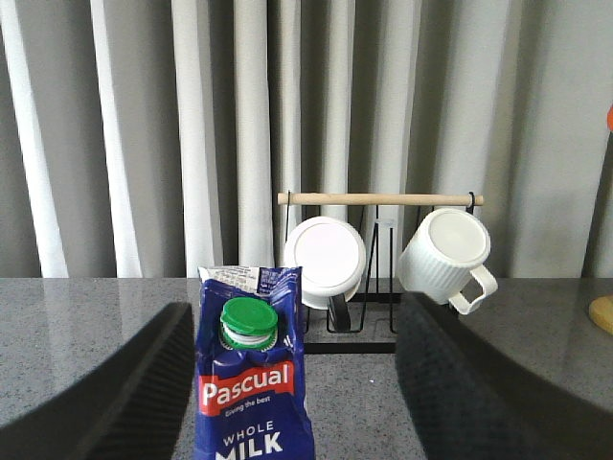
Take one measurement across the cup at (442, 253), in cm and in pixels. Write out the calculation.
Real size ≈ 8.8 cm
Opposite edges: (411, 240), (491, 274)
Size in pixels = √((491 − 411)² + (274 − 240)²) = 87 px
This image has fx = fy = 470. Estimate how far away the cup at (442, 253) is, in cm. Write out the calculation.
Depth = focal length × real size / size in pixels = 470 × 8.8 / 87 = 47.5 cm
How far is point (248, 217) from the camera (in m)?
0.700
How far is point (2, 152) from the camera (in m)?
0.707
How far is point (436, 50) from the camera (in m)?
0.675
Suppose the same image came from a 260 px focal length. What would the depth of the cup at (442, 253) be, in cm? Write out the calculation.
Depth = focal length × real size / size in pixels = 260 × 8.8 / 87 = 26.3 cm
